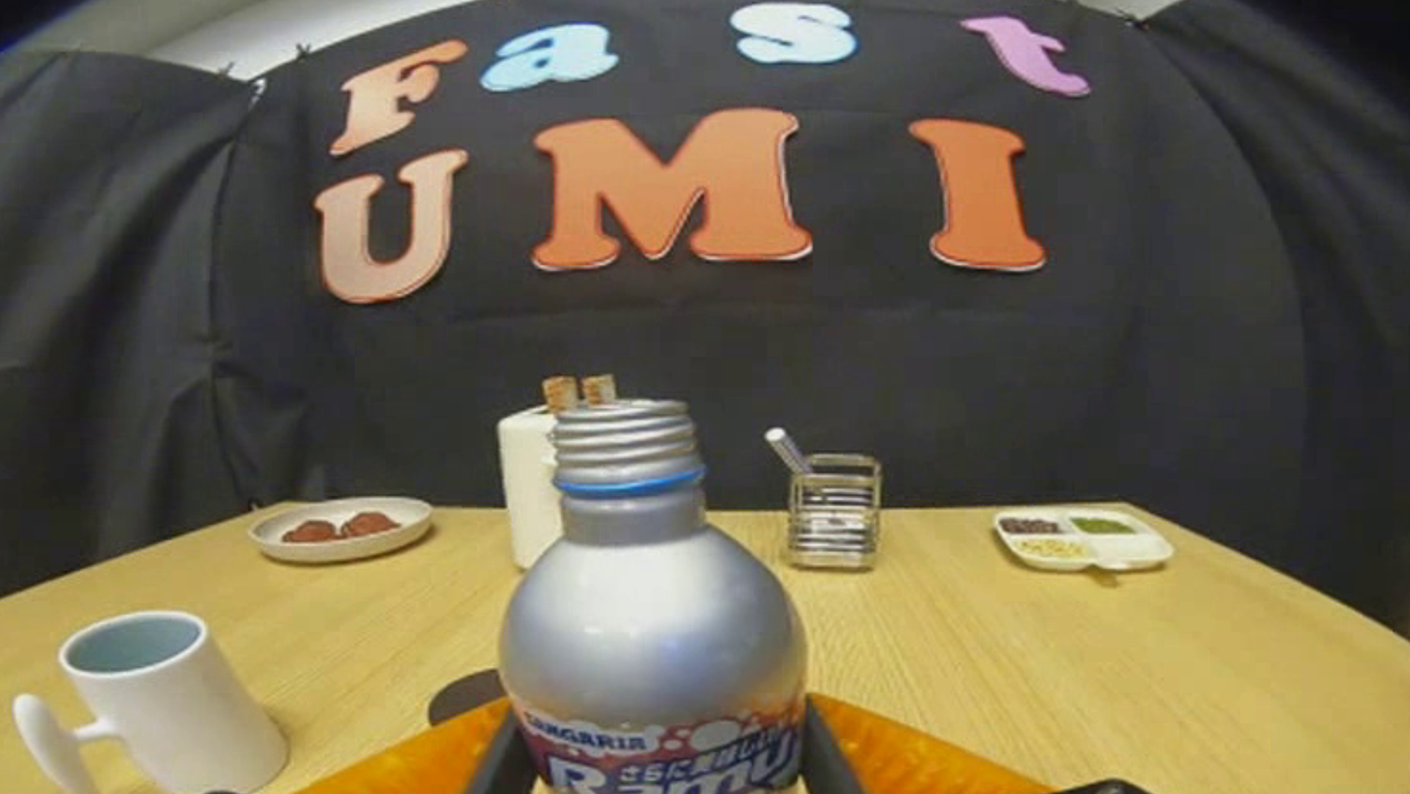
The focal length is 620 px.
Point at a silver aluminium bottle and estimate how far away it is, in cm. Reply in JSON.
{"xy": [653, 674], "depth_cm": 10.1}
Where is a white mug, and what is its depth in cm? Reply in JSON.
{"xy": [163, 707], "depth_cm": 15.0}
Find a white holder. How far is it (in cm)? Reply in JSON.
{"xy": [529, 487], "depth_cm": 49.8}
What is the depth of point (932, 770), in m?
0.099
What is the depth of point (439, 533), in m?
0.662
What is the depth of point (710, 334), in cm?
72.8
